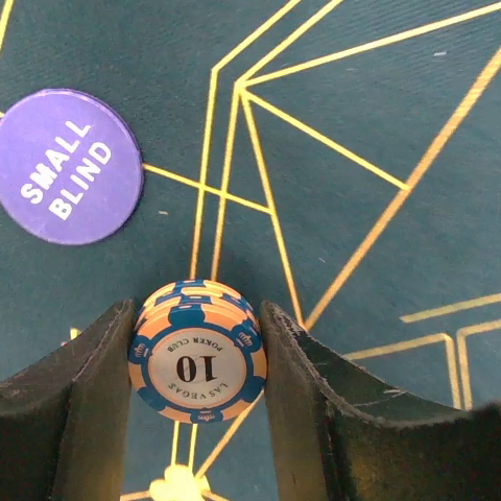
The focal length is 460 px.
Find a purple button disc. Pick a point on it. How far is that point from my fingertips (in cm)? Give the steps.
Where the fingertips would meet: at (196, 337), depth ≈ 14.8 cm
Purple button disc: at (66, 171), depth ≈ 14.1 cm
Ahead = object depth - fingertip depth = 14.1 - 14.8 = -0.7 cm
Right of the fingertips ≈ -4.0 cm
Down from the fingertips ≈ -5.3 cm
Straight-line distance = sqrt(ahead^2 + right^2 + down^2) = sqrt((-0.7)^2 + (-4.0)^2 + (-5.3)^2) = 6.7 cm
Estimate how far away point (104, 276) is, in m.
0.15
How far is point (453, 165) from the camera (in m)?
0.14
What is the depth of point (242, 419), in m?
0.17
